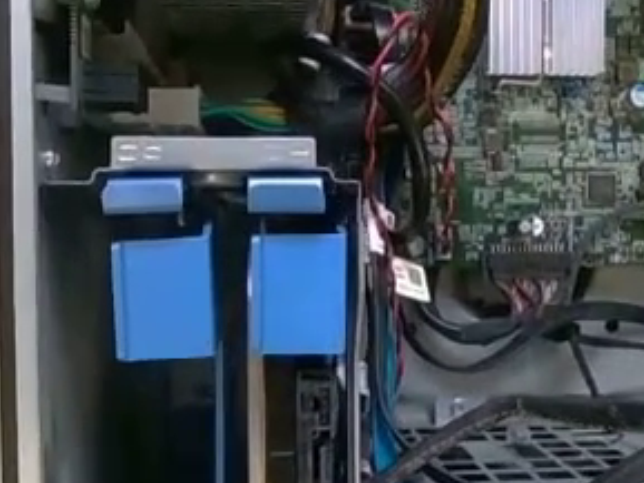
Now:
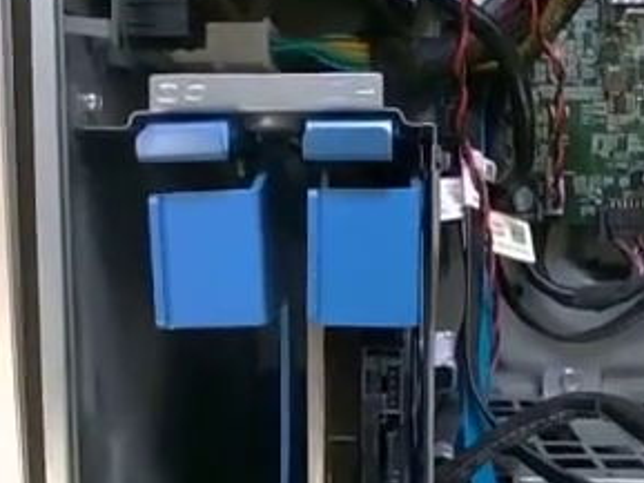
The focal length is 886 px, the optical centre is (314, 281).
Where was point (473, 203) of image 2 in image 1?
[378, 249]
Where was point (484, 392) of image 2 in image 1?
[392, 418]
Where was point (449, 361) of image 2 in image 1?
[364, 389]
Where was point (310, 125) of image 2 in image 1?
[253, 182]
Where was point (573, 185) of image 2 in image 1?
[459, 233]
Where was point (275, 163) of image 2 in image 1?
[212, 214]
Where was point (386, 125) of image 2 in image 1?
[318, 182]
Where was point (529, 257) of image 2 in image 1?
[425, 297]
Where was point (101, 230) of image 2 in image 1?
[61, 274]
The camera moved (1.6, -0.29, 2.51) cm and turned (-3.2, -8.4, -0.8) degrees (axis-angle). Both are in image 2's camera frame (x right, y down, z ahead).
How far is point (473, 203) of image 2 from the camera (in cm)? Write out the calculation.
Match in image 1: (378, 249)
Lens distortion: small
Corrected for the turn = (378, 249) rotated by (3.2, 8.4, 0.8) degrees = (512, 200)
Disparity in x = 512 - 473 = 39 px
Pixels from centre = 512 - 314 = 198 px
Depth = (focal length × move right - pixels from centre × move ahead) / disparity = (886 × 1.6 - 198 × 2.51) / 39 = (1417.6 - 496.98) / 39 = 920.62 / 39 = 23.6 cm
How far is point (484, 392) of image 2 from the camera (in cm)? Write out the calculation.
Match in image 1: (392, 418)
Lens distortion: small
Corrected for the turn = (392, 418) rotated by (3.2, 8.4, 0.8) degrees = (523, 372)
Disparity in x = 523 - 484 = 39 px
Pixels from centre = 523 - 314 = 209 px
Depth = (focal length × move right - pixels from centre × move ahead) / disparity = (886 × 1.6 - 209 × 2.51) / 39 = (1417.6 - 524.59) / 39 = 893.01 / 39 = 22.9 cm
